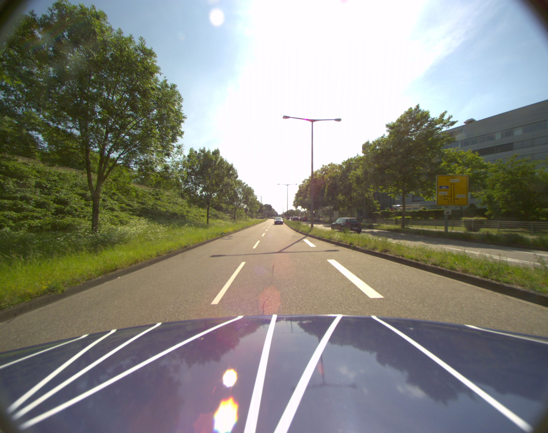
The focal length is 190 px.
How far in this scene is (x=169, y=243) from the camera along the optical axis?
1066cm

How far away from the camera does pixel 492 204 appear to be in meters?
26.3

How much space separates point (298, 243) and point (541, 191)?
29.1 meters

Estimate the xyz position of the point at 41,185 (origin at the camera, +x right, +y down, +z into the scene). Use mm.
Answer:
(-14459, -2072, 11918)

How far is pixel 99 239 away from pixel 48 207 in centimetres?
608

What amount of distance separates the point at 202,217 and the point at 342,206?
3463 cm

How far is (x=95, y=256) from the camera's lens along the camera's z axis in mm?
6440

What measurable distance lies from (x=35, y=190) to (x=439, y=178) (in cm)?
2931

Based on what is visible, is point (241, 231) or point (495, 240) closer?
point (495, 240)

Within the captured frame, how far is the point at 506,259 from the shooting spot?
24.5ft

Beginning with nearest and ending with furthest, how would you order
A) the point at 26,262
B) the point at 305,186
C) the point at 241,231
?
the point at 26,262 → the point at 241,231 → the point at 305,186

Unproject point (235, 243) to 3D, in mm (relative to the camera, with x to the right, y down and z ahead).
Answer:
(-2567, 1577, 12409)

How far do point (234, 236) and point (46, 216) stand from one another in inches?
425

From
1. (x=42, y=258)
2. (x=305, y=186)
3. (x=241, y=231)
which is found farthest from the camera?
(x=305, y=186)

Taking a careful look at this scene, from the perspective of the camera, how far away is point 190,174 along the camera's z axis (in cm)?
2311

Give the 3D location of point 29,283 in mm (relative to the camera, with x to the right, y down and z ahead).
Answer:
(-4882, 1291, 3817)

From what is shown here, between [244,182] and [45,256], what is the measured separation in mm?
34206

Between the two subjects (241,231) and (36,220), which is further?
(241,231)

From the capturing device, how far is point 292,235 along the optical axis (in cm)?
1623

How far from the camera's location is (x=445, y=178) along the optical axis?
649 inches

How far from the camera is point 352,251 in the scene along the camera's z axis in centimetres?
841

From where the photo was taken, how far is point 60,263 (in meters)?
5.80

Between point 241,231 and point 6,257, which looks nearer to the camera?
point 6,257
